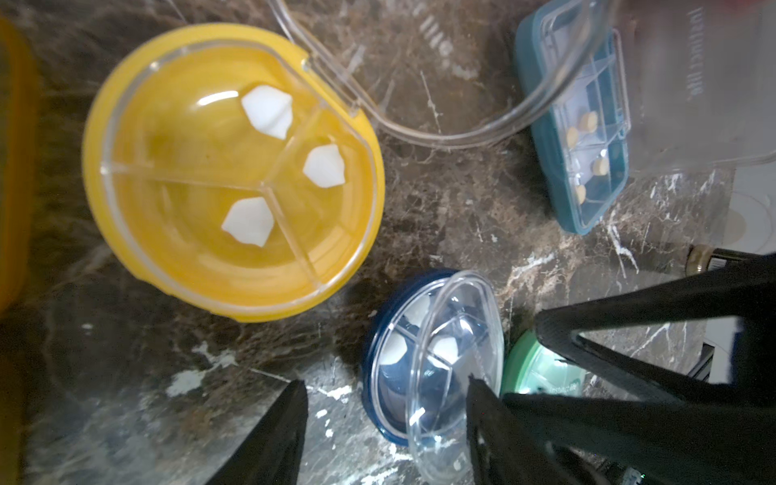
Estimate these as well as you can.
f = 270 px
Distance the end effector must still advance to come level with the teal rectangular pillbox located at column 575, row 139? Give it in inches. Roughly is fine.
4 inches
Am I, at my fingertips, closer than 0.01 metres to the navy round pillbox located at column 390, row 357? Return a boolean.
False
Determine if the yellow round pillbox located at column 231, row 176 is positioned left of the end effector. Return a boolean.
True
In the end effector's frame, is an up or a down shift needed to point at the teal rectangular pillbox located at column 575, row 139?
Up
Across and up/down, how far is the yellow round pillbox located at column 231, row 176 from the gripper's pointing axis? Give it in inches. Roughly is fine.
2 inches left and 3 inches up
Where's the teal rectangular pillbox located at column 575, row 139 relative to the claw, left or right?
Right
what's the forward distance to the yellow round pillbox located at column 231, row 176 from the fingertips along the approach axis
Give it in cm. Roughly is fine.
2 centimetres
